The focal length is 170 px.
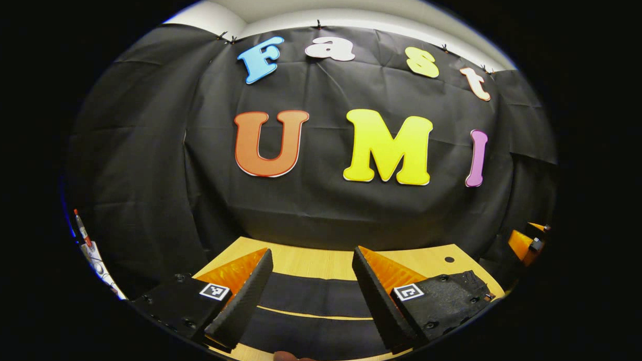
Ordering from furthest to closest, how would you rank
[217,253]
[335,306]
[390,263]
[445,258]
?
[217,253], [445,258], [335,306], [390,263]

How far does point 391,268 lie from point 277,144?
2.085 feet

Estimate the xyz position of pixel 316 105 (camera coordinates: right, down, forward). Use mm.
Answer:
(-18, -347, 615)

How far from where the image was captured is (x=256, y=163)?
64.5 centimetres

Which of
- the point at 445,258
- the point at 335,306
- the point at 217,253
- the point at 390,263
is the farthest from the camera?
the point at 217,253

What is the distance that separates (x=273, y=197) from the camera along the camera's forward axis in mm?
650

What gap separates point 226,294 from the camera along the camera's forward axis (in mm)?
57

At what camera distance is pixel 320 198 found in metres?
0.629

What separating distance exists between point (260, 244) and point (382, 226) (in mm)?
530

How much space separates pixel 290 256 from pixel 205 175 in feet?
1.816

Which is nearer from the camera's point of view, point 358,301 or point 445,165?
point 358,301

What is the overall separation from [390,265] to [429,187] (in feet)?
2.036

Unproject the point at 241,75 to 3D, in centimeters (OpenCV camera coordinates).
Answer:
(-38.7, -59.6, 59.5)

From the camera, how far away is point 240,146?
0.637 meters

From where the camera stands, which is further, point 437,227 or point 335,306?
point 437,227

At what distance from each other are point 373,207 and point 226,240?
730 mm

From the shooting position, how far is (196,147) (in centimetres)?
61.0

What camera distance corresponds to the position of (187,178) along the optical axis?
61.5 cm

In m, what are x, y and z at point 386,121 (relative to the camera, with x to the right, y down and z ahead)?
(0.254, -0.258, 0.573)

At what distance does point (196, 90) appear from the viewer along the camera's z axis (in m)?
0.563

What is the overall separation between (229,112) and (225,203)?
0.475m

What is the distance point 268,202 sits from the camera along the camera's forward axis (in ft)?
2.139

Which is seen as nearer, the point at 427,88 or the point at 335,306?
the point at 335,306
